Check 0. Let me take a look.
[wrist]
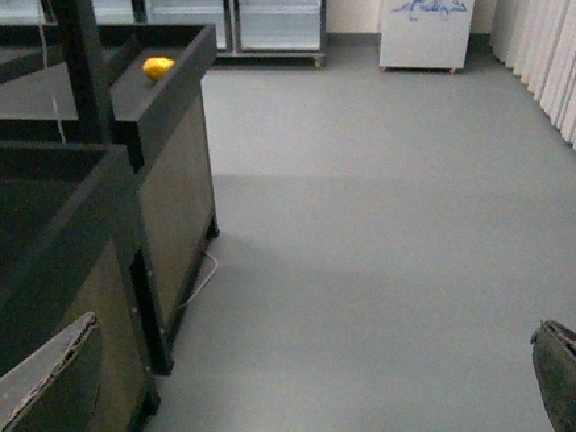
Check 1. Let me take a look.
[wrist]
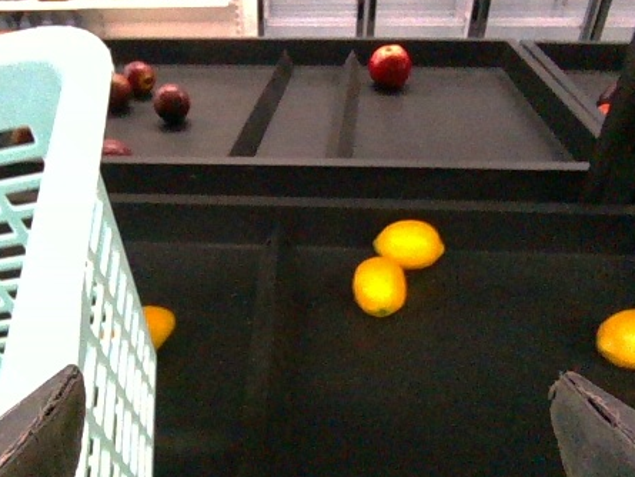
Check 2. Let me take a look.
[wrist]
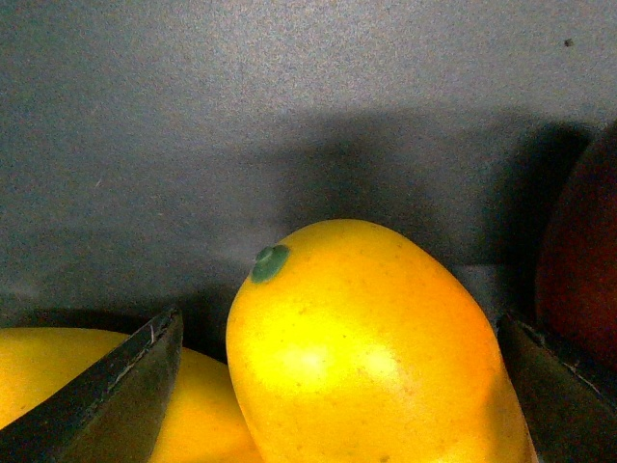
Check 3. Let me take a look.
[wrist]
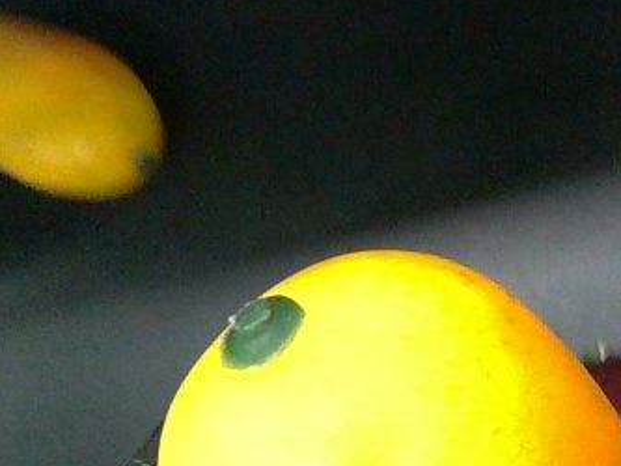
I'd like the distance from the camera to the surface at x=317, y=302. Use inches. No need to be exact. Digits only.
3
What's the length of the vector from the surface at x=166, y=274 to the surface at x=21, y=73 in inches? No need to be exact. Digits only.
4
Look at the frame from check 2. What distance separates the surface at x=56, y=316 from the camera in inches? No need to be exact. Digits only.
5
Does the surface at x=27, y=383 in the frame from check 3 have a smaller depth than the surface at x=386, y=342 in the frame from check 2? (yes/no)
no
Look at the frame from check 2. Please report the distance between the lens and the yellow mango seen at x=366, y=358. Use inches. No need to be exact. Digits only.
3
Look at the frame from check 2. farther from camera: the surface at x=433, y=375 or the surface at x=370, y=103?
surface at x=370, y=103
